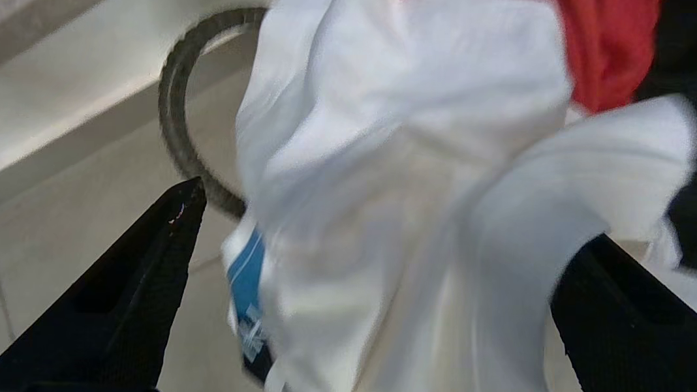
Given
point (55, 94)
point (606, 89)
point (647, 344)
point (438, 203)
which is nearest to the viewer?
point (647, 344)

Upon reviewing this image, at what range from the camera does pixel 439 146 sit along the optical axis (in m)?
0.144

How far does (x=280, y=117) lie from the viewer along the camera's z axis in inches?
7.61

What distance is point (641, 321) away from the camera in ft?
0.281

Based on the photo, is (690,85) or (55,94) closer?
(690,85)

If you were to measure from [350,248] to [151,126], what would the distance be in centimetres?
58.1

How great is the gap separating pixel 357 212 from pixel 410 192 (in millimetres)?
19

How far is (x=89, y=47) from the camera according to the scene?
457mm

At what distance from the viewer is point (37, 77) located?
1.521 feet

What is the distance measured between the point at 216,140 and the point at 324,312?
1.690ft

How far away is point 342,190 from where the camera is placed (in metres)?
0.150

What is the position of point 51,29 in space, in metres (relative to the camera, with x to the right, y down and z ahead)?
(-0.276, -0.155, 0.383)

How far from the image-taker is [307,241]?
15.0 cm

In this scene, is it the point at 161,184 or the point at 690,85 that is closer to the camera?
the point at 690,85

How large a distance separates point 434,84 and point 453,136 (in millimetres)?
23

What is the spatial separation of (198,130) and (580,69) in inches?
21.27

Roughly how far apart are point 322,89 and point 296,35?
1.83 inches

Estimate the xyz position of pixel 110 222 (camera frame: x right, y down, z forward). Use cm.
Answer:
(-36.2, 3.9, 62.3)

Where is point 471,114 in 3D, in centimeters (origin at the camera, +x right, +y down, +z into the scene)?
(4.1, -2.7, 14.5)

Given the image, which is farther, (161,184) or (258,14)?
(161,184)

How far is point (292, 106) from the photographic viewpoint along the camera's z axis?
19.2 centimetres

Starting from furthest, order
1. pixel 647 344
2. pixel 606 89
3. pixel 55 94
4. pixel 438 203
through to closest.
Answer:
pixel 55 94
pixel 606 89
pixel 438 203
pixel 647 344

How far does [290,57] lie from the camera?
0.664ft
